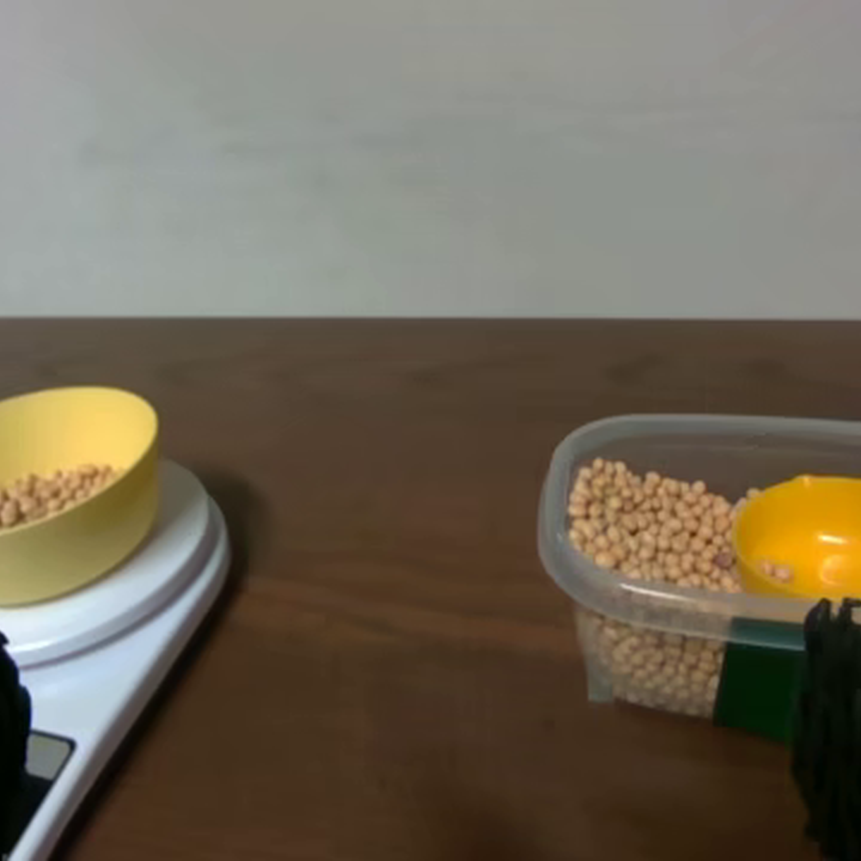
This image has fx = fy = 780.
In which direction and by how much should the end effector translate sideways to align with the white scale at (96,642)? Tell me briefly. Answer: 12.0cm left.
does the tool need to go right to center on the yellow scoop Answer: yes
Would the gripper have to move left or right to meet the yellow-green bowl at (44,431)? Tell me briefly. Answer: Left for the yellow-green bowl.
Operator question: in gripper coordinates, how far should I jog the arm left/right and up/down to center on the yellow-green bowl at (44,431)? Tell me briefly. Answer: Move the gripper 17.5cm left and 9.0cm down.
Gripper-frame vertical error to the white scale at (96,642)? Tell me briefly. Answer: You'd move 13.6cm down.
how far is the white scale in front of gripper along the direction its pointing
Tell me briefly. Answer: About 17.3cm along the axis.
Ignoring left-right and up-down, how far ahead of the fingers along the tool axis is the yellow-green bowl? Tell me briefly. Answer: Around 27.3cm to go.
